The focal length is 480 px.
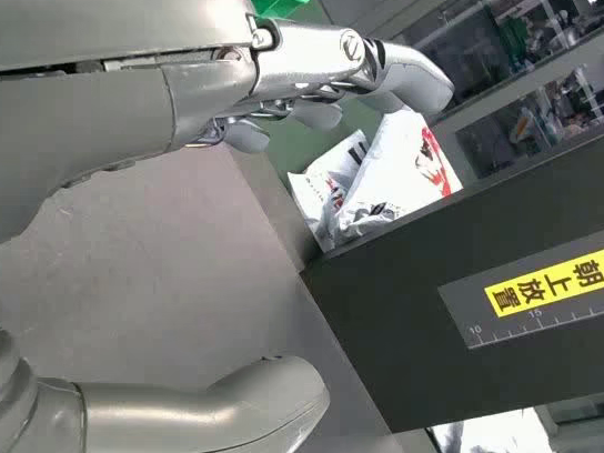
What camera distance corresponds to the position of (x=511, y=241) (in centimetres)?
27.8

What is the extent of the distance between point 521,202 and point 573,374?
114 mm

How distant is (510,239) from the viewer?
10.91 inches

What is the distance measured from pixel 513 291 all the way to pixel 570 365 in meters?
0.058

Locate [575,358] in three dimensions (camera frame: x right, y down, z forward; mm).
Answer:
(165, 80, 282)

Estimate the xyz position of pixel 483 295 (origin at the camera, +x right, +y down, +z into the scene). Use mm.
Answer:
(113, 43, 295)

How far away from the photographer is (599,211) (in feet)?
0.825

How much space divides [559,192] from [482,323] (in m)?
0.095

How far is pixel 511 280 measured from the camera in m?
0.285

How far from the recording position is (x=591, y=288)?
26.5 cm

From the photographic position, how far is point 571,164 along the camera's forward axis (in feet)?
0.825

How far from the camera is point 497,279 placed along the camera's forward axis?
0.945 feet

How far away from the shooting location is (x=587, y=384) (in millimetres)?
283

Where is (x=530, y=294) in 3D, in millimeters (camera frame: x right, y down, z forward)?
(136, 41, 282)

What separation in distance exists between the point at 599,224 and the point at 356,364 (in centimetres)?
18.9

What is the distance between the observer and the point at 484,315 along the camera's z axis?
299 millimetres
